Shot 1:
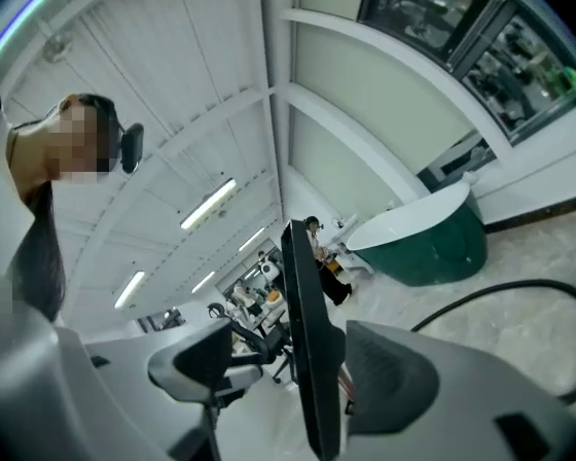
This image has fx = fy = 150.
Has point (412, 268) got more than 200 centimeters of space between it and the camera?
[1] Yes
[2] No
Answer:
2
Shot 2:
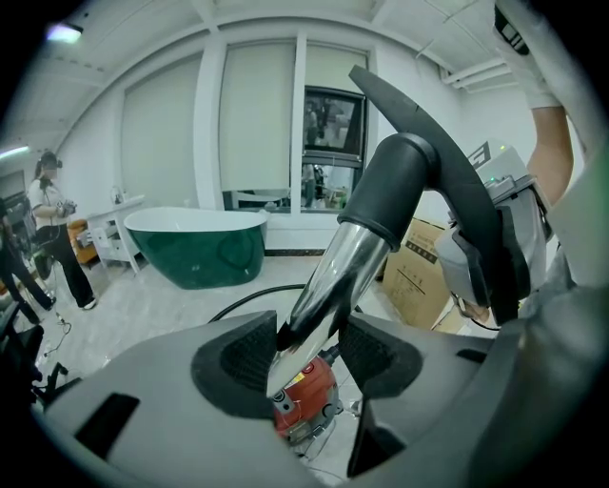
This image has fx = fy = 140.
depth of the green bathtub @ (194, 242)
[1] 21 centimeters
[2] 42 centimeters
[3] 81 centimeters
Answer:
3
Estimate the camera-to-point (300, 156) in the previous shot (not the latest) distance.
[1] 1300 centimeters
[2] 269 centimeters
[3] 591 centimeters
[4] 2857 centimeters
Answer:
2
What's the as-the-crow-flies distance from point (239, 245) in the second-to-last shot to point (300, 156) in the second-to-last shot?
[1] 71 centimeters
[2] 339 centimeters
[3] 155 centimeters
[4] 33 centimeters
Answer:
2
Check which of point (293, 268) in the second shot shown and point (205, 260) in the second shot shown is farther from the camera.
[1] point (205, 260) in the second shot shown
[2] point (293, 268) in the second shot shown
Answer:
2
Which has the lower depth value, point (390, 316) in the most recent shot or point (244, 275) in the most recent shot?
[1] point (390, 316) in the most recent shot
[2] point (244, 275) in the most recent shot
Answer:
1
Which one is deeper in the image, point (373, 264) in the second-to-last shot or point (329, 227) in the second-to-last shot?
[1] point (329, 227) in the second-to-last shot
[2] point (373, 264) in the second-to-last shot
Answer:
1
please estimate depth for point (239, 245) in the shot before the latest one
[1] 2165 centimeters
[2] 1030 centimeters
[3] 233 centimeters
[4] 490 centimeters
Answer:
4
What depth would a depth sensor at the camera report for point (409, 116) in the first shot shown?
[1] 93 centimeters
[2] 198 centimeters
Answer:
1
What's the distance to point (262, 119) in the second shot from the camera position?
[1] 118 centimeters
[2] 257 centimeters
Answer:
1
